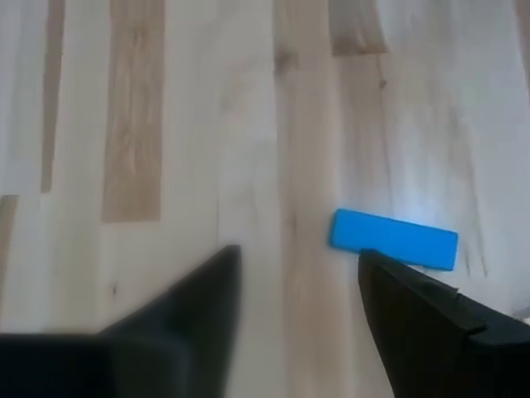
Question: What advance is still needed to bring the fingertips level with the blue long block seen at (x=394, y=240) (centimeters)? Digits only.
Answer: 10.4

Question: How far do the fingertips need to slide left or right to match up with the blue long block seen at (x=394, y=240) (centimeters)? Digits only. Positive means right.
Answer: 6.8

